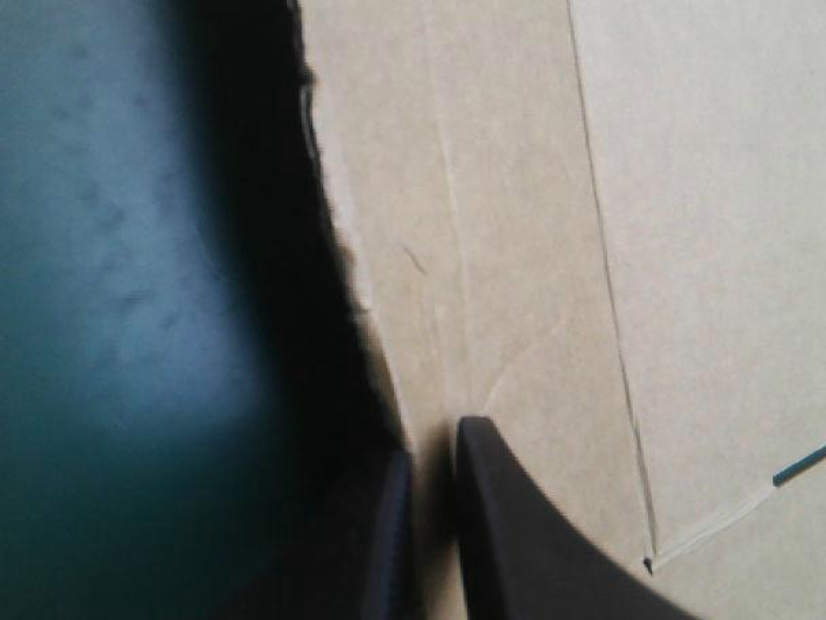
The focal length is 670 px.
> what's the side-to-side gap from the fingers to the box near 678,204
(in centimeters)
Right: 7.2 centimeters
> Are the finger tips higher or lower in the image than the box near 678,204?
Lower
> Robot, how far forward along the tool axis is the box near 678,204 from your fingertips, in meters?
About 0.091 meters
